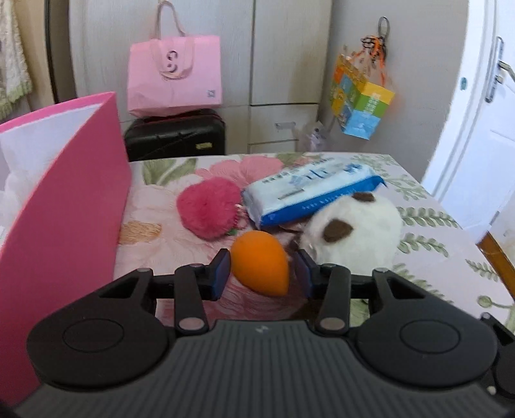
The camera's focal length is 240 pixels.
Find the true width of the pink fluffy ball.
5.8 cm
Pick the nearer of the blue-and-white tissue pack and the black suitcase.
the blue-and-white tissue pack
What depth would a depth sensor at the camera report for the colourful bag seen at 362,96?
61.3 cm
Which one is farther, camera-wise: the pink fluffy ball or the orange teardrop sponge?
the pink fluffy ball
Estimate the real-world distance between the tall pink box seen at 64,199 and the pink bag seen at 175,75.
70.8 cm
